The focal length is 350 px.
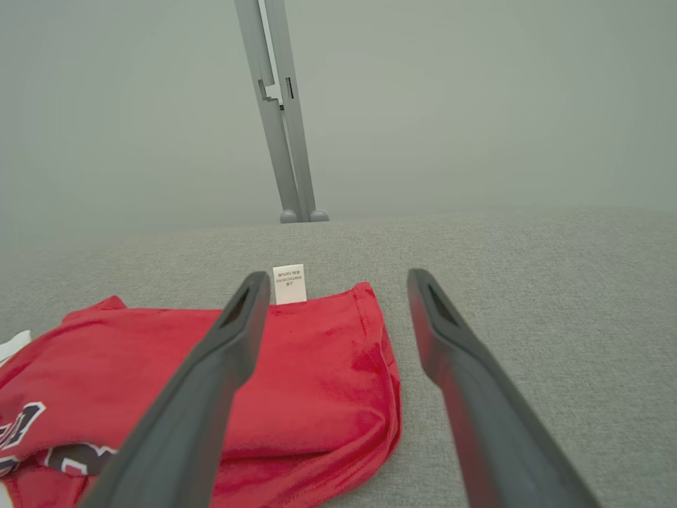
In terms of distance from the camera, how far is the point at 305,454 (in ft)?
0.620

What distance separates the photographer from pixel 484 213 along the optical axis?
42.7cm

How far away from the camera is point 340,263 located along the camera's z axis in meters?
0.355

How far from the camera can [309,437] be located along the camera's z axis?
0.187 meters

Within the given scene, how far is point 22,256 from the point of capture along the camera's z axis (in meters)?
0.461

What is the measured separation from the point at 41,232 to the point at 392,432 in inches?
41.71

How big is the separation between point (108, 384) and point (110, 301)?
91 mm

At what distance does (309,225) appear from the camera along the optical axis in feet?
1.455

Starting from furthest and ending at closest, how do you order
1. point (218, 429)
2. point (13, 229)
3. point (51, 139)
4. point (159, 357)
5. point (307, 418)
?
point (13, 229) > point (51, 139) > point (159, 357) > point (307, 418) > point (218, 429)

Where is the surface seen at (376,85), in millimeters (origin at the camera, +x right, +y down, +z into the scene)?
(67, -293, 602)

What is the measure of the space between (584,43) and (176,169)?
0.773m

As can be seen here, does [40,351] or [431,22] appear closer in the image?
[40,351]

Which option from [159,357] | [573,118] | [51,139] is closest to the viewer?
[159,357]

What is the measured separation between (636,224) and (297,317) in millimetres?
380

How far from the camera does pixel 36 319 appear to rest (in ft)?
1.072

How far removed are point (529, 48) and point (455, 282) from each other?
470mm

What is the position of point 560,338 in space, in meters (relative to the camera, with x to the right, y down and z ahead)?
(0.161, 0.061, 0.256)

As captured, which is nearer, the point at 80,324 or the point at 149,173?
the point at 80,324

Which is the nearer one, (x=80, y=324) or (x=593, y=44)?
(x=80, y=324)

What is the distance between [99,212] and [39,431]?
0.785 m

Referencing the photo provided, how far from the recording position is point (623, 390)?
0.219m

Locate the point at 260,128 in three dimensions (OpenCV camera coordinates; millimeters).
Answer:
(-151, -244, 671)

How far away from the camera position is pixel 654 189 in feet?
2.161
